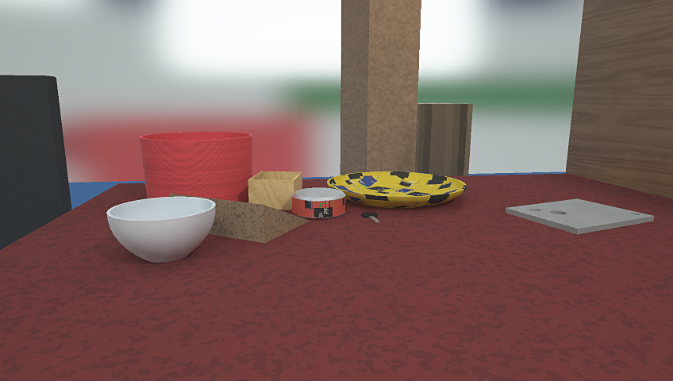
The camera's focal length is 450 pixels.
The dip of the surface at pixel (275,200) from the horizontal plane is 90 deg.
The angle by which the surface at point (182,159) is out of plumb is 2 deg.
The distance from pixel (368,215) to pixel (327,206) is 6.9 cm.
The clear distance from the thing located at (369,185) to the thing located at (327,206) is 1.7 cm.
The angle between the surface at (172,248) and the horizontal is 55 deg.
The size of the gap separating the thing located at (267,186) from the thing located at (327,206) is 0.6 cm.
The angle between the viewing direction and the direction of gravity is 78 deg.
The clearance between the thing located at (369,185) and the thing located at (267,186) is 4.5 cm.
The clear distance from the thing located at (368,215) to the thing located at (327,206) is 2.6 cm.
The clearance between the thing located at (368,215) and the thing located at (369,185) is 2.2 cm.
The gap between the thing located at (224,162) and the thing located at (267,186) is 1.7 cm.
